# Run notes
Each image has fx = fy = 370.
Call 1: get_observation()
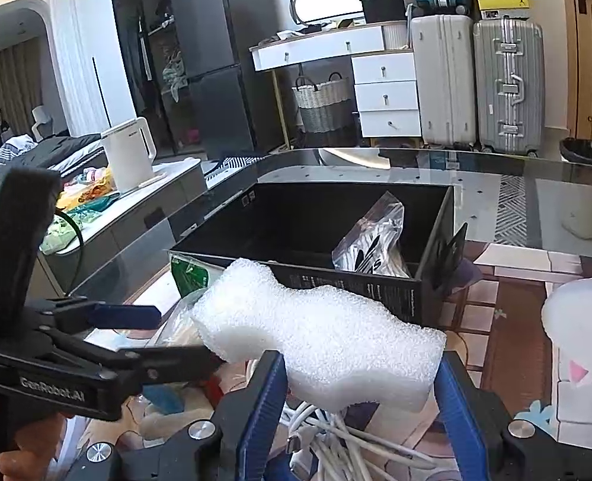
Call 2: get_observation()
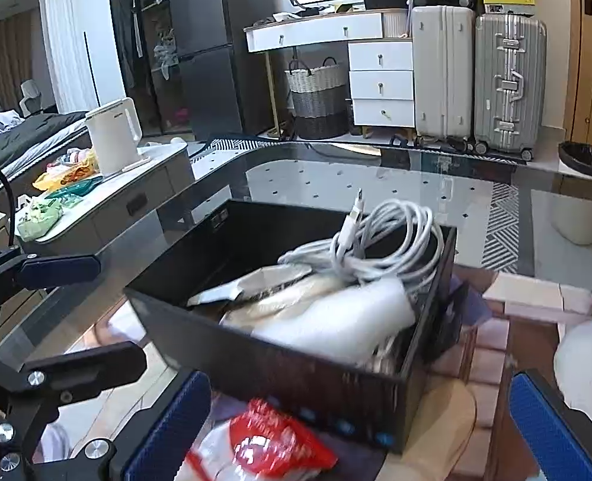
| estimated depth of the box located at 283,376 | 0.6 feet |
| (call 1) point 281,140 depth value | 8.5 feet |
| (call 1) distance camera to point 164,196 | 3.7 feet |
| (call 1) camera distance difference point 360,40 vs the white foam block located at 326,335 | 5.6 feet |
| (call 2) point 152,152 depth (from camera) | 4.1 feet |
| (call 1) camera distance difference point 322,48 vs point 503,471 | 6.2 feet |
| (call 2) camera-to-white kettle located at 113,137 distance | 3.5 feet |
